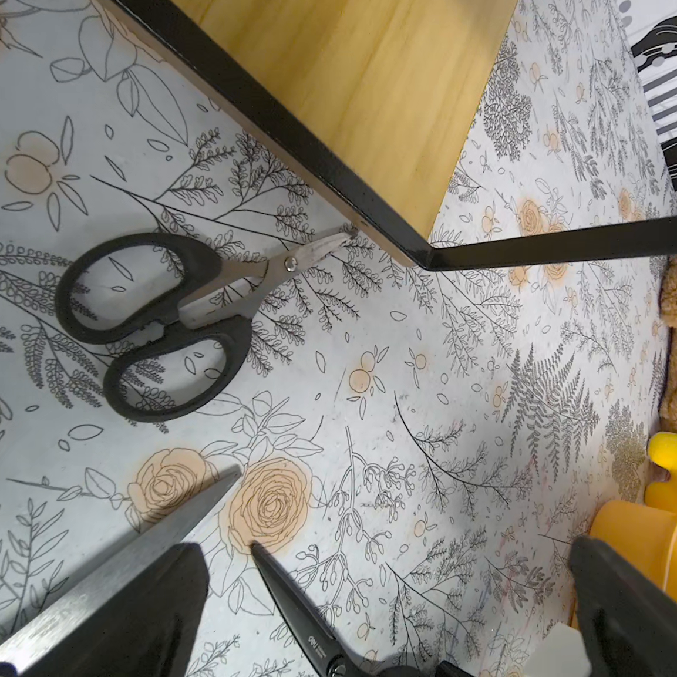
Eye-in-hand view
Homework: in the wrist camera image, how far above or below the gripper axis is the black scissors seen at x=210, y=273 (centimetres)? Leave out the unit. Count up as positive. 4.1
What depth would a depth sensor at the camera report for the black scissors seen at x=210, y=273 (centimetres)? Leave out the unit. 14.4
Which side would I find the black scissors seen at x=210, y=273 on relative to my fingers, left or right? left
